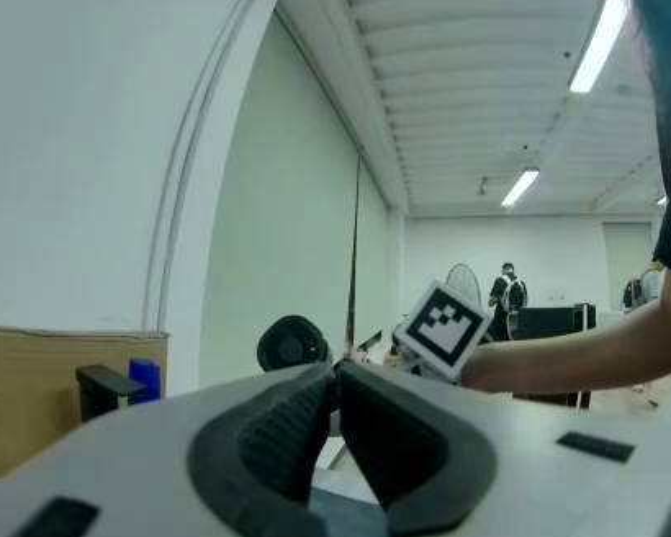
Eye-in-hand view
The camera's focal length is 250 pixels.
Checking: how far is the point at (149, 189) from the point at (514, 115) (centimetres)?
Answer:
The estimated distance from the point at (514, 115) to the point at (149, 189) is 293.7 centimetres.
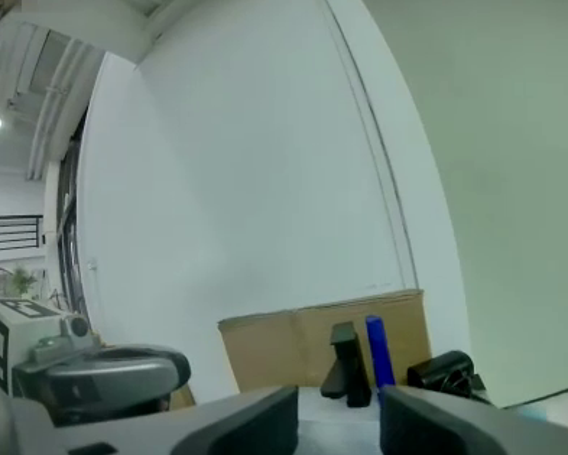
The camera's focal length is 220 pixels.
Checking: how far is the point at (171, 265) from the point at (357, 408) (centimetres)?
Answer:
The estimated distance from the point at (357, 408) to the point at (171, 265) is 78.9 centimetres.
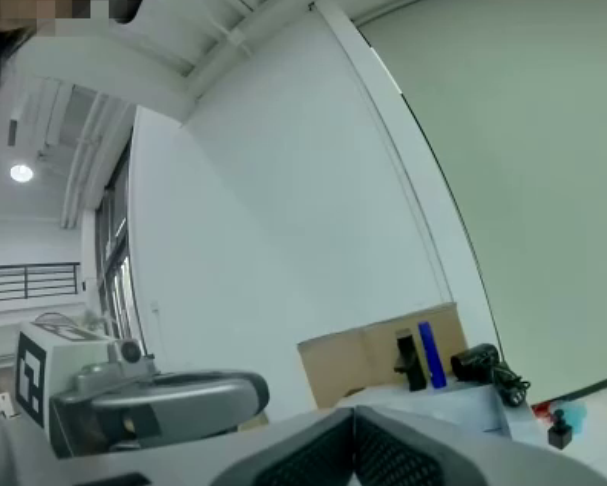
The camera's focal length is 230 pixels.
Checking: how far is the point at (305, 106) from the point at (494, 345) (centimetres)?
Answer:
The estimated distance from the point at (494, 345) to the point at (305, 106) is 112.0 centimetres.
